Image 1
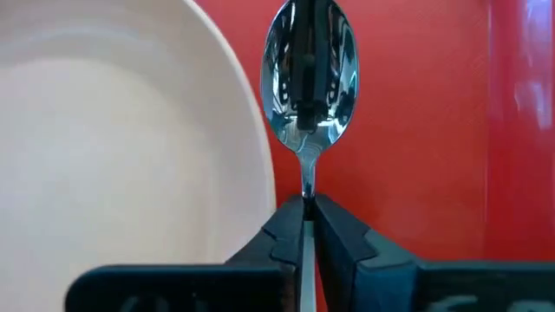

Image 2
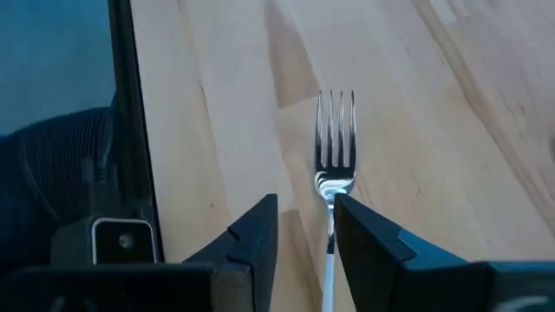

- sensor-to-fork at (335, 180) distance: 172 millimetres
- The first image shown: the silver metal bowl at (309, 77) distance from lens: 95 millimetres
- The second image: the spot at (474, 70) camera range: 175 millimetres
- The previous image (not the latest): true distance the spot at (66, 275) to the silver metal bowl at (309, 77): 151 millimetres
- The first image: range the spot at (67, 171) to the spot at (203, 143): 78 millimetres
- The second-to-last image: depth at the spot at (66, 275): 139 millimetres
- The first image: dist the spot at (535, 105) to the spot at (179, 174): 151 millimetres
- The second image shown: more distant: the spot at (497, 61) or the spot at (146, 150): The spot at (146, 150)
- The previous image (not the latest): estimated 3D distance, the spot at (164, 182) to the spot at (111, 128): 43 millimetres
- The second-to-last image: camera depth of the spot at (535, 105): 105 millimetres
